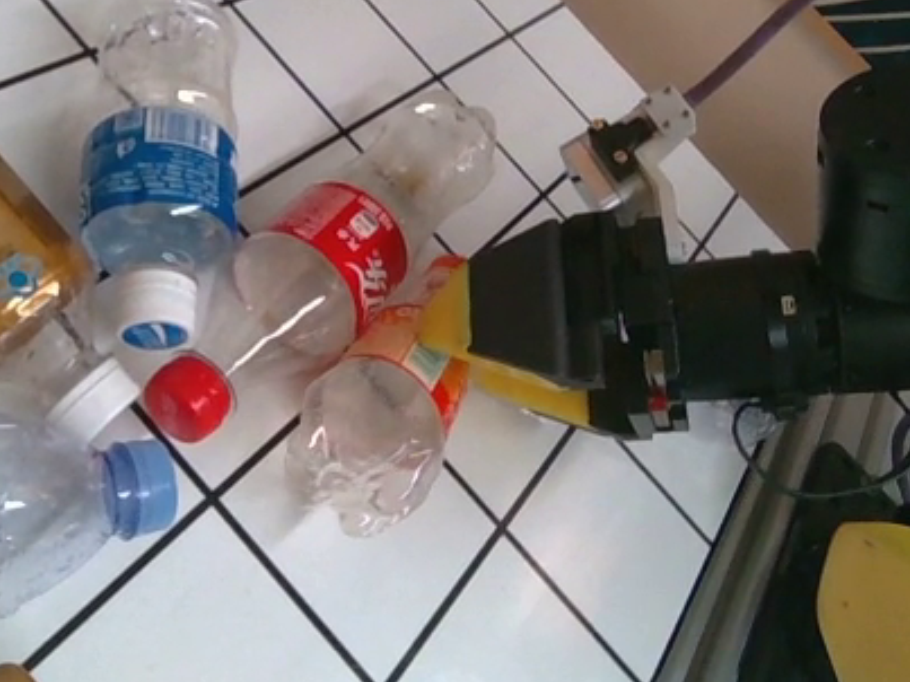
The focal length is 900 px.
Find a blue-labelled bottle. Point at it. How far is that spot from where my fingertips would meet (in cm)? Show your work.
Where the fingertips would meet: pixel (386, 565), depth ~ 9.4 cm
Blue-labelled bottle: pixel (159, 161), depth ~ 34.5 cm
Forward = object depth - fingertip depth = 34.5 - 9.4 = 25.1 cm
Right of the fingertips ~ -8.4 cm
Down from the fingertips ~ -6.4 cm
Total distance = sqrt(forward**2 + right**2 + down**2) = sqrt(25.1**2 + (-8.4)**2 + (-6.4)**2) = 27.2 cm
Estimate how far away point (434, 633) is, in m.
0.368
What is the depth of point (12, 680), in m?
0.254
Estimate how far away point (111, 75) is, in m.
0.432
